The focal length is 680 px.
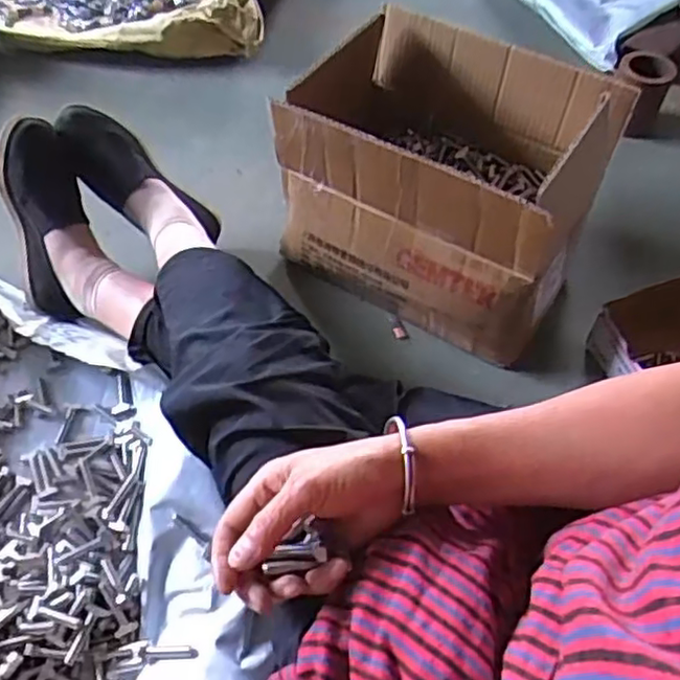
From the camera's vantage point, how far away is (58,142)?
2.758 ft

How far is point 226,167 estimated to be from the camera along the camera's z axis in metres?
1.068

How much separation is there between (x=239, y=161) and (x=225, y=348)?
0.608 m

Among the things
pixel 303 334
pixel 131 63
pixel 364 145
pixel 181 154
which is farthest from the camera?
pixel 131 63

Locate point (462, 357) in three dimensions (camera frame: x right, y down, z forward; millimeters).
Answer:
(156, 22, 868)

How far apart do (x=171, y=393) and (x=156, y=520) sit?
19.6 cm

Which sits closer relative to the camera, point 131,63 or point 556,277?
point 556,277

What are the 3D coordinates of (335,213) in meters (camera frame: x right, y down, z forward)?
(-0.006, -0.153, 0.830)

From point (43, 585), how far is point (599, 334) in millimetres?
677

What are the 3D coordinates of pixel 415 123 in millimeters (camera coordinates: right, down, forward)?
(102, -291, 919)

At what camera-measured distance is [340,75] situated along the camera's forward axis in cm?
84.6

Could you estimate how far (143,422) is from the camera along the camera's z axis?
0.793 metres

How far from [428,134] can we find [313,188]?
0.688 ft

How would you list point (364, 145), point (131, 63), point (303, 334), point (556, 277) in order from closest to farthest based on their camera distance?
point (303, 334) < point (364, 145) < point (556, 277) < point (131, 63)

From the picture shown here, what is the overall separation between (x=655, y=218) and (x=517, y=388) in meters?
0.355

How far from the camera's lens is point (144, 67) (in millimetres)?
1230

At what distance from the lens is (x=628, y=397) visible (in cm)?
39.6

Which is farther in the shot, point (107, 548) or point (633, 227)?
point (633, 227)

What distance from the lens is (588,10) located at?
51.27 inches

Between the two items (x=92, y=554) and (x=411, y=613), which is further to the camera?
(x=92, y=554)

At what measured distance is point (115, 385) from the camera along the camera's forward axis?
0.836 metres

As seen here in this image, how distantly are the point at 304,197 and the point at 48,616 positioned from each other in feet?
1.742

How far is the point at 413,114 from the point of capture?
90.7 cm
